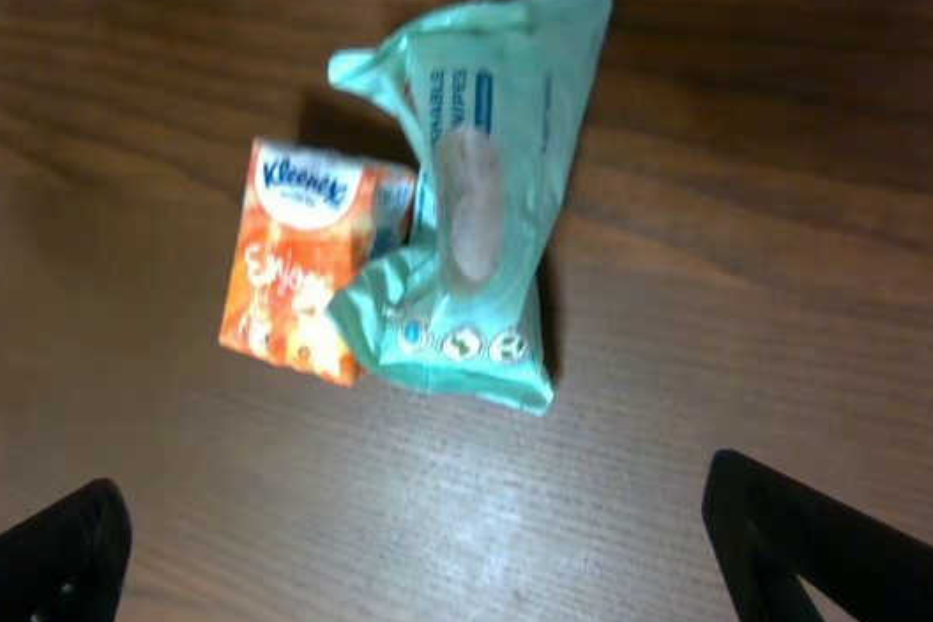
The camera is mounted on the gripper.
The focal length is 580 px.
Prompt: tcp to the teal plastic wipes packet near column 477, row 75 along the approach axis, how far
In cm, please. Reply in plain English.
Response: In the gripper's forward direction, the gap from the tips to the teal plastic wipes packet near column 477, row 75 measures 9.6 cm.

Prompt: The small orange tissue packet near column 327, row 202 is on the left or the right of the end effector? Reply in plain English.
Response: The lateral correction needed for the small orange tissue packet near column 327, row 202 is to the left.

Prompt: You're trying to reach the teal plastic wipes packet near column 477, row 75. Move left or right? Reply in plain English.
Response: The teal plastic wipes packet near column 477, row 75 is positioned to the gripper's right.

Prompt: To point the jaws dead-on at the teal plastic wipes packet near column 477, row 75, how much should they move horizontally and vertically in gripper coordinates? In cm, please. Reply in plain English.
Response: Aligning the claw with the teal plastic wipes packet near column 477, row 75 in the gripper frame takes 2.1 cm right and 6.4 cm up.

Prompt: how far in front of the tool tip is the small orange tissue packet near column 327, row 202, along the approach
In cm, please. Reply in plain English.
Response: The small orange tissue packet near column 327, row 202 lies ahead of the gripper tips, along the gripper axis, by 10.2 cm.

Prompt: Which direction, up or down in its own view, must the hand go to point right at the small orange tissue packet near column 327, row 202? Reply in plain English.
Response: Seen from the hand camera, aiming at the small orange tissue packet near column 327, row 202 calls for a shift up.

